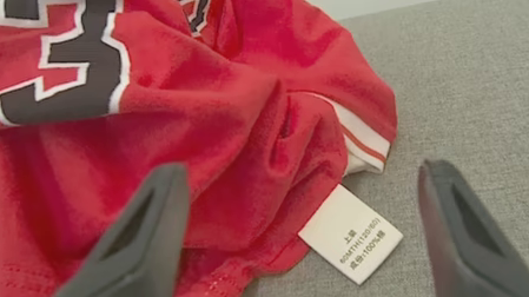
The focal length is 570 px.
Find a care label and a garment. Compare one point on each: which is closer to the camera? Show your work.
Care label: at (351, 236), depth: about 22.5 cm
Garment: at (152, 57), depth: about 19.6 cm
Comparison: 19.6 < 22.5
Closer to the camera: garment
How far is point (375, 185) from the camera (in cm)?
25.8
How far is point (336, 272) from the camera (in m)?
0.224
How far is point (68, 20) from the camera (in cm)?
20.9
